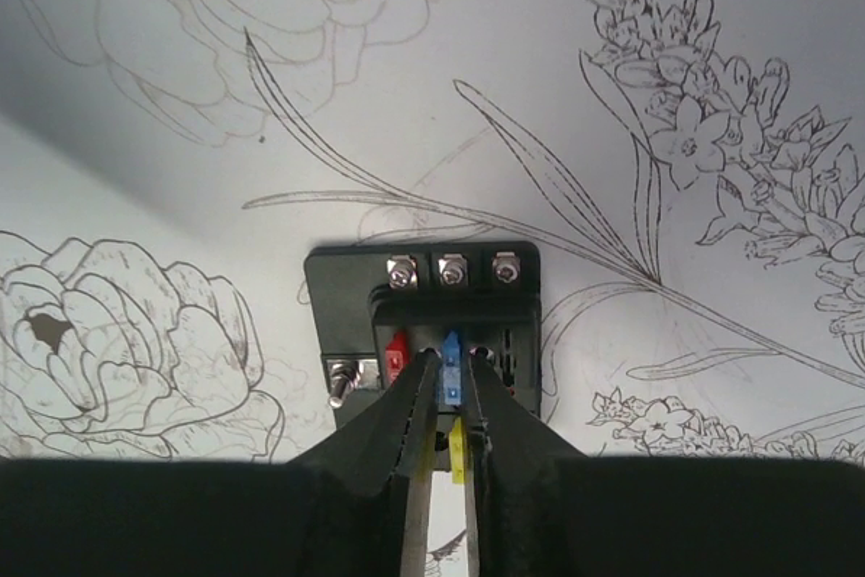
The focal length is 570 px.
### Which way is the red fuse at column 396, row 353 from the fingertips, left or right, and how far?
11 millimeters left or so.

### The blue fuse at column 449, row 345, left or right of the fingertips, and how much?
4 millimeters right to line up with the blue fuse at column 449, row 345.

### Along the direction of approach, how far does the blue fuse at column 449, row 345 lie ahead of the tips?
Approximately 7 millimeters.

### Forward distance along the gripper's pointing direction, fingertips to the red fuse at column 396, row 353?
Roughly 5 millimeters ahead of the tips.

